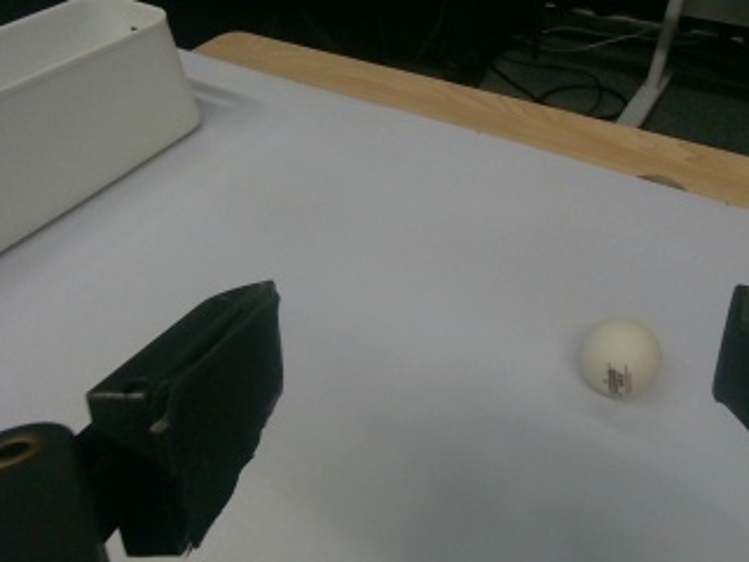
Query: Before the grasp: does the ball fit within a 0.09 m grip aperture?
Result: Yes
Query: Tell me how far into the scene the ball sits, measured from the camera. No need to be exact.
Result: 0.25 m
